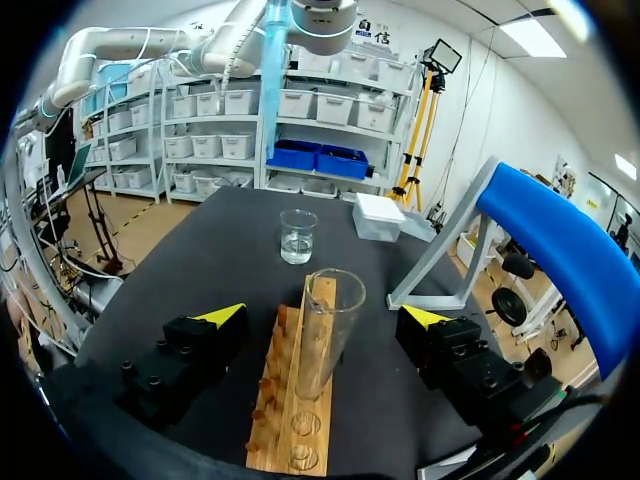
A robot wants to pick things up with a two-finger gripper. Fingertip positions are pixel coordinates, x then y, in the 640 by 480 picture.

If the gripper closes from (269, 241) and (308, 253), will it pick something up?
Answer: No

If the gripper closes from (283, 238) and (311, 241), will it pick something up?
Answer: No

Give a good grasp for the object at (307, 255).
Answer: [[273, 239], [320, 241]]

